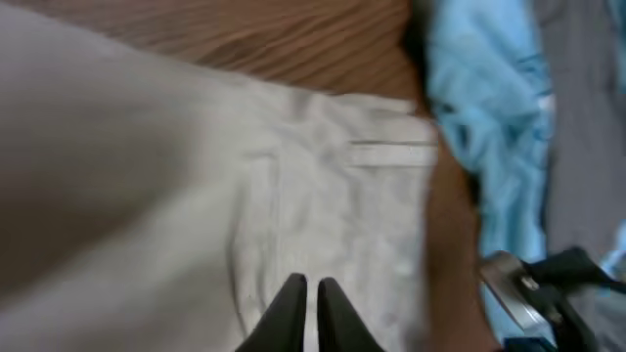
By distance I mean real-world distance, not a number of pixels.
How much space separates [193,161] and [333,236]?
0.367ft

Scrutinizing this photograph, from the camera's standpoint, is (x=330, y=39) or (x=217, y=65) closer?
(x=217, y=65)

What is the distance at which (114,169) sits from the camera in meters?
0.155

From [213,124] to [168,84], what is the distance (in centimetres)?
3.1

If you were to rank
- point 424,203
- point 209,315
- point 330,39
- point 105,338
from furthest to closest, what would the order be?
point 424,203 > point 330,39 > point 209,315 > point 105,338

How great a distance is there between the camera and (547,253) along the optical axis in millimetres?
373

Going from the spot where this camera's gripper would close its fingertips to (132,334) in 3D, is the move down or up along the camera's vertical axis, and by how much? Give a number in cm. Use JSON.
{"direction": "down", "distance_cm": 4.8}

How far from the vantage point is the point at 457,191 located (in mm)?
318

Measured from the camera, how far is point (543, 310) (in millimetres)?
181

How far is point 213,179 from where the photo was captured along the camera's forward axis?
0.597ft

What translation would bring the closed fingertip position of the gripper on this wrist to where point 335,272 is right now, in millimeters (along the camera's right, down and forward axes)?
(17, 37, 141)

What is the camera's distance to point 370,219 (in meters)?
0.253

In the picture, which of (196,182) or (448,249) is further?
(448,249)

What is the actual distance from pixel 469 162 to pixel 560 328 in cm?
16.7

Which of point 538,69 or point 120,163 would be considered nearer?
point 120,163

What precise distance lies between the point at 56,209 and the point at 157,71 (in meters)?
0.081

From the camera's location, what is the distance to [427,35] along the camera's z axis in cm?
25.0

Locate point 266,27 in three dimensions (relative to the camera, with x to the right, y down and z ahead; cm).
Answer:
(-2.9, -9.2, 19.6)

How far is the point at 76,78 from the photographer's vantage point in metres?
0.144

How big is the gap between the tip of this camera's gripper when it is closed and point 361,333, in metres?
0.037

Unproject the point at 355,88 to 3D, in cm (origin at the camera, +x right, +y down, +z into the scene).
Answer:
(3.1, -6.6, 23.7)

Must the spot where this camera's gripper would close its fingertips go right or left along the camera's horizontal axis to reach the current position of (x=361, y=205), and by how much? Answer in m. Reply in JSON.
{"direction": "right", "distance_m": 0.038}

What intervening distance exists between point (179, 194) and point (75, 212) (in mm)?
46

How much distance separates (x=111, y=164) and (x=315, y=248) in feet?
0.444

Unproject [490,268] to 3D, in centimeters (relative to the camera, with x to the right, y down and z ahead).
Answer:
(10.9, 5.7, 19.5)

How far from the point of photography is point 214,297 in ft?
0.611

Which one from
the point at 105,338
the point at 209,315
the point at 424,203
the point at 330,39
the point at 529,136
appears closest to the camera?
the point at 105,338
